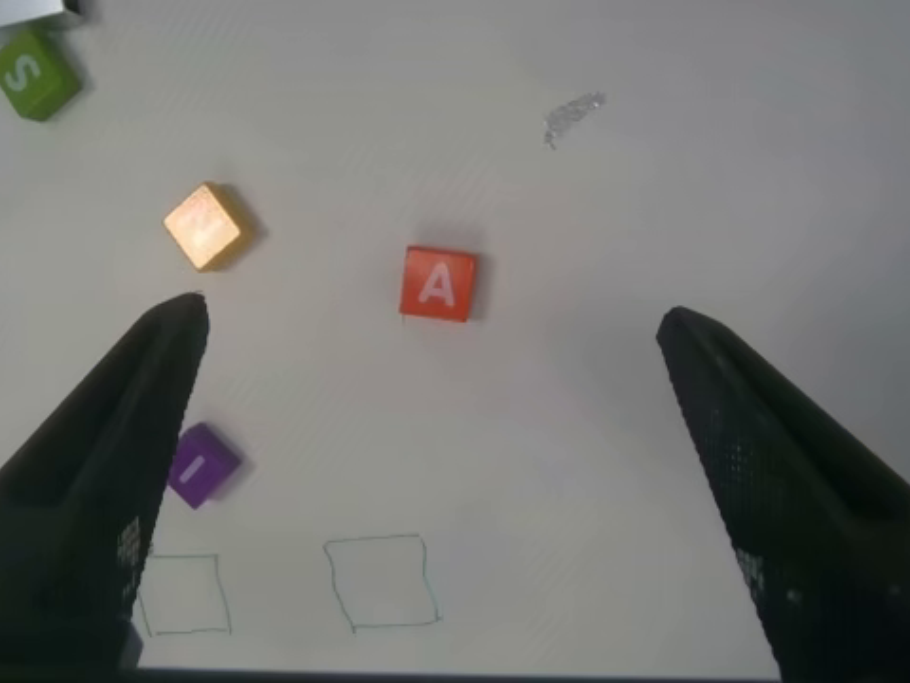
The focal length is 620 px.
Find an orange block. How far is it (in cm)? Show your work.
Pixel: (440, 272)
Opposite edges: (434, 318), (443, 250)
Size in pixels = √((443 - 434)² + (318 - 250)²) = 69 px
True size ≈ 2.9 cm
Distance = focal length × true size / size in pixels = 620 × 2.9 / 69 = 26.1 cm
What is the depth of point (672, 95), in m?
0.26
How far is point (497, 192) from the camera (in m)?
0.27
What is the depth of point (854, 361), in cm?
25.7
